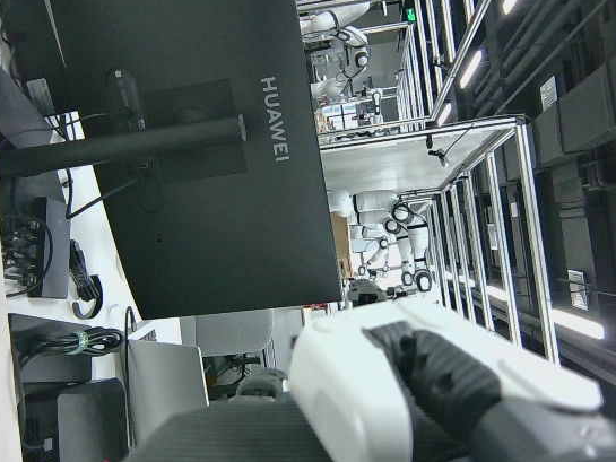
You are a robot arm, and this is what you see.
pixel <453, 365> depth estimate: 3.6 inches
proximity winner pixel <10, 426> vs pixel <268, 142>: pixel <10, 426>
pixel <183, 16> z-depth: 26.2 inches
depth to pixel <322, 221>: 27.3 inches
